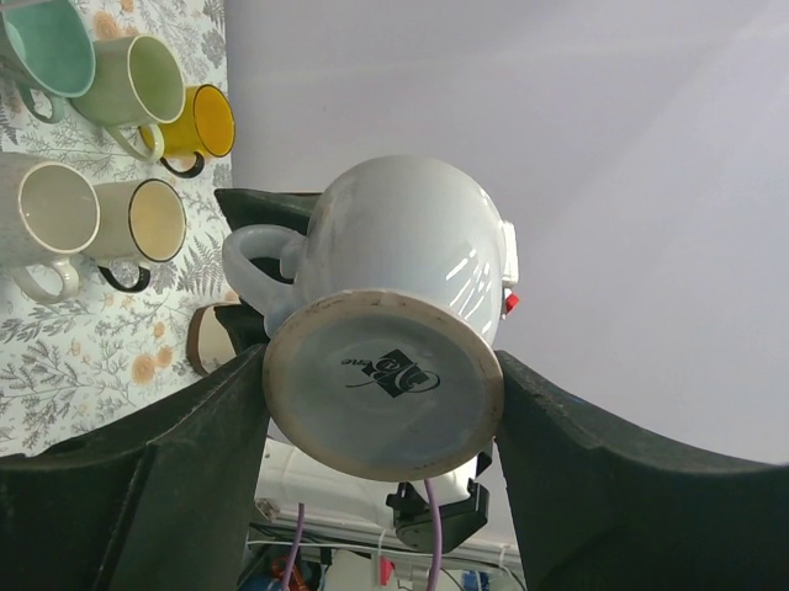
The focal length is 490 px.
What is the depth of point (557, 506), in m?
0.087
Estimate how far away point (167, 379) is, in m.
0.660
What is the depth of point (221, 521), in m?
0.099
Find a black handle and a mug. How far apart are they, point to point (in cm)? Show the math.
Black handle: at (199, 165), depth ≈ 59.5 cm
Mug: at (127, 67), depth ≈ 46.8 cm
Offset across the image ≈ 6.6 cm
Depth offset = 59.5 - 46.8 = 12.7 cm
Total distance = √(offset across the image² + depth offset²) = √(6.6² + 12.7²) = 14.3 cm
